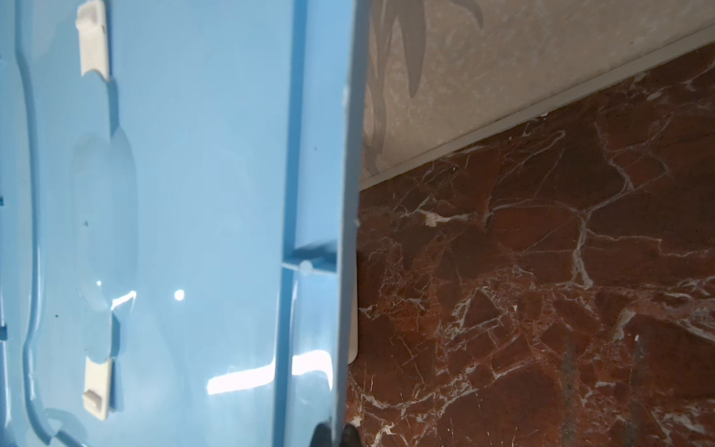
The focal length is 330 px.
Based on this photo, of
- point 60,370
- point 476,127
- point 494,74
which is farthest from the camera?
point 476,127

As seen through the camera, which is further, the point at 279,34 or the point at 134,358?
the point at 134,358

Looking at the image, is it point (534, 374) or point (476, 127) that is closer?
point (534, 374)

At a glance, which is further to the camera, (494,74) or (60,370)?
(494,74)

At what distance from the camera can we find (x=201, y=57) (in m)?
0.107

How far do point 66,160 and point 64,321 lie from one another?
0.070 meters

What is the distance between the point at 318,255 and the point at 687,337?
369mm

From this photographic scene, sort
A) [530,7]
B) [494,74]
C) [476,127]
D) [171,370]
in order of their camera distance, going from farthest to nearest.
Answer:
[476,127] > [494,74] > [530,7] > [171,370]

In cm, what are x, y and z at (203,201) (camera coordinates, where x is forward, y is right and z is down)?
(10.9, -5.3, -0.7)

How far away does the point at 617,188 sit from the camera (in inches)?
14.91

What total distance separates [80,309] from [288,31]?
14.2 centimetres

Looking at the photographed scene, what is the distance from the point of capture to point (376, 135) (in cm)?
57.1

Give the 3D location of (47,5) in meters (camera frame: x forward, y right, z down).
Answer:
(0.142, -0.139, -0.091)

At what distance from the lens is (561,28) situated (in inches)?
16.78

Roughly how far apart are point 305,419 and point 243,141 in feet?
0.269

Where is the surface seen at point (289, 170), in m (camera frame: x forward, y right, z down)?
(0.093, -0.020, -0.014)

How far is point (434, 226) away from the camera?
49.3 centimetres

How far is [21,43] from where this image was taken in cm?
15.1

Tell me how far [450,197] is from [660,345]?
27.1 cm

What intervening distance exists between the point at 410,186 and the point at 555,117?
20.7 cm

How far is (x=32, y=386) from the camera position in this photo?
0.515 feet

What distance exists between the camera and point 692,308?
304mm

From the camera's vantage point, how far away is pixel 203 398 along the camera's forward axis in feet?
0.367
